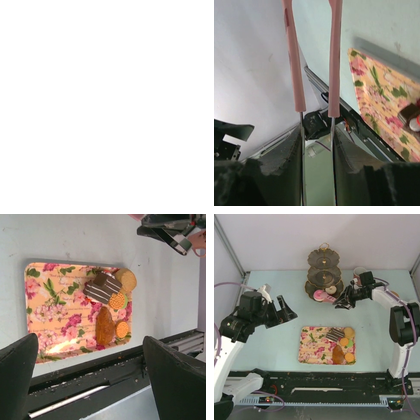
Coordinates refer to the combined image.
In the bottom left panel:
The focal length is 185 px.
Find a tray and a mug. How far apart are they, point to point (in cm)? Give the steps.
Tray: at (50, 312), depth ≈ 40.9 cm
Mug: at (204, 240), depth ≈ 62.6 cm
Offset across the image ≈ 54.2 cm
Depth offset = 62.6 - 40.9 = 21.7 cm
Straight-line distance = √(offset across the image² + depth offset²) = √(54.2² + 21.7²) = 58.4 cm
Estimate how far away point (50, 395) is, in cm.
43.2
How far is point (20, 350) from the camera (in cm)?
11.2
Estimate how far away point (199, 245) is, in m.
0.651
